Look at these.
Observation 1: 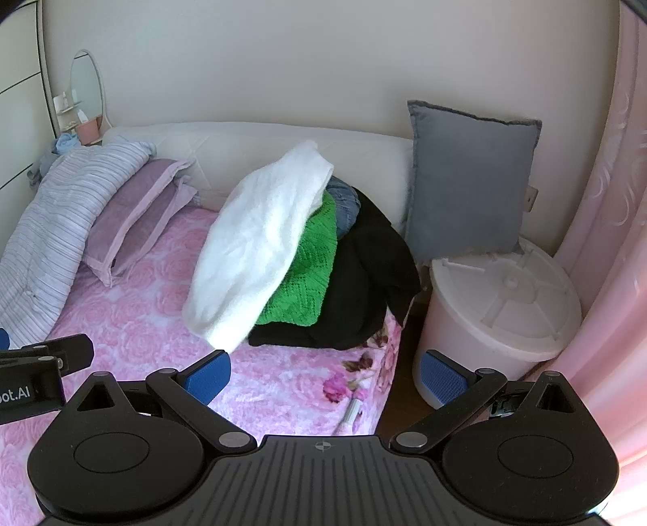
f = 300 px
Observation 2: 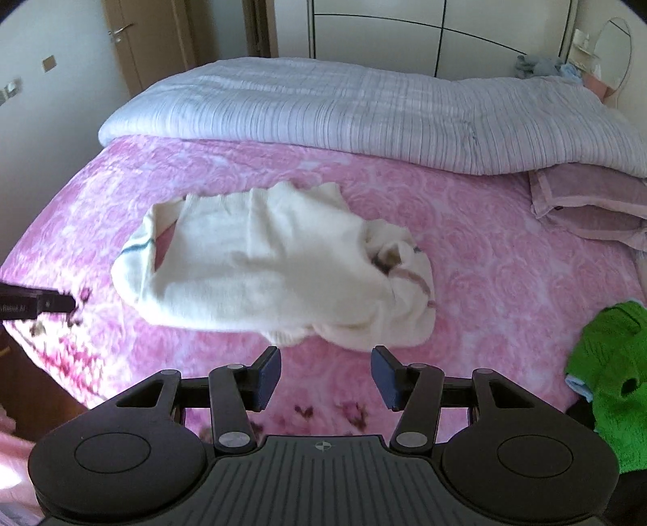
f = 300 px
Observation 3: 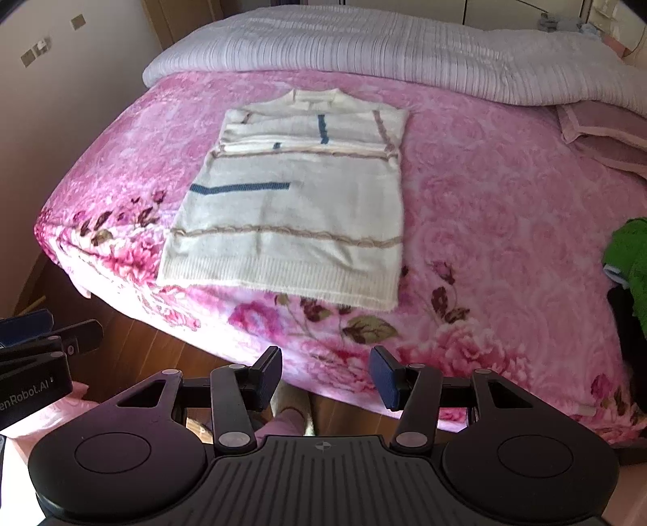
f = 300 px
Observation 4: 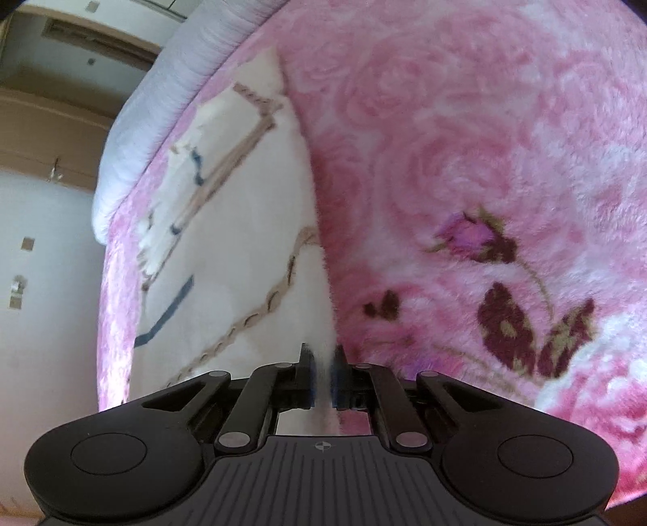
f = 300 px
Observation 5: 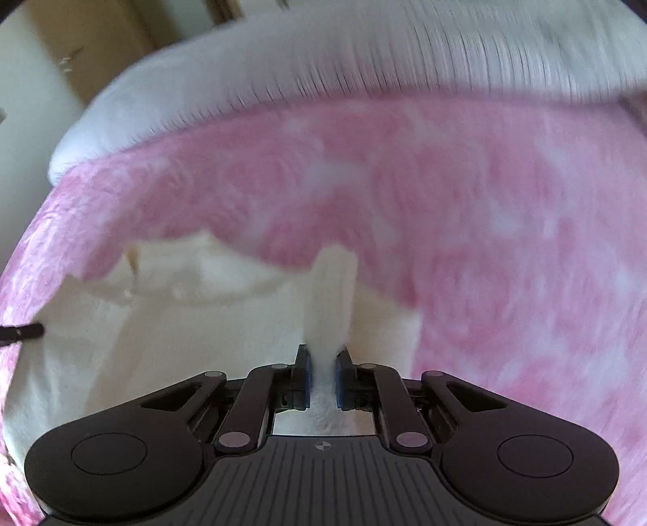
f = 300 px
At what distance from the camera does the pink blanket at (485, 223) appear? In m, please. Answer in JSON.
{"answer_m": 0.245}
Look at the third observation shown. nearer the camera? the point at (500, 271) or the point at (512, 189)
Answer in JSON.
{"answer": "point at (500, 271)"}
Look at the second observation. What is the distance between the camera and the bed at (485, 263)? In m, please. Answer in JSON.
{"answer_m": 0.578}
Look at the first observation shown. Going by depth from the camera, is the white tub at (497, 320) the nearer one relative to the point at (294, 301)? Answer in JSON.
{"answer": false}
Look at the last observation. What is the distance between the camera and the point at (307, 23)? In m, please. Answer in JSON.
{"answer_m": 0.390}
